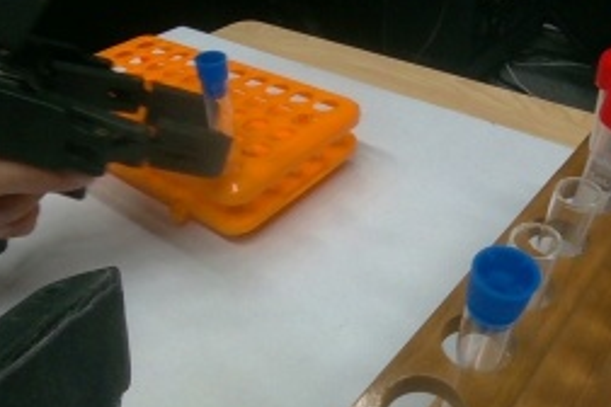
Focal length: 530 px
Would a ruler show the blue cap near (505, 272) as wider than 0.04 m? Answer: No
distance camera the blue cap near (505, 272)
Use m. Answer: 0.130 m
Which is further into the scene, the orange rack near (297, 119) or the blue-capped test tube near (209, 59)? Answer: The orange rack
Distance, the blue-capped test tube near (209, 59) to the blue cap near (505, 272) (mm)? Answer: 201 mm
